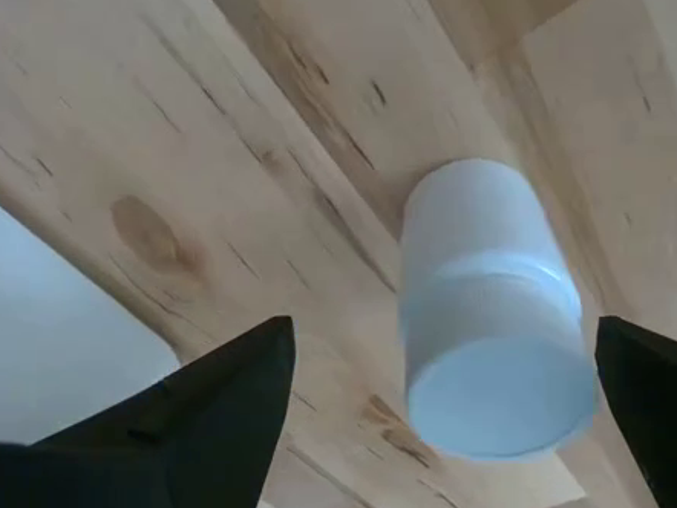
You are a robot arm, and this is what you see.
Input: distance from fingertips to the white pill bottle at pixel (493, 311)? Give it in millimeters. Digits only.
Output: 23
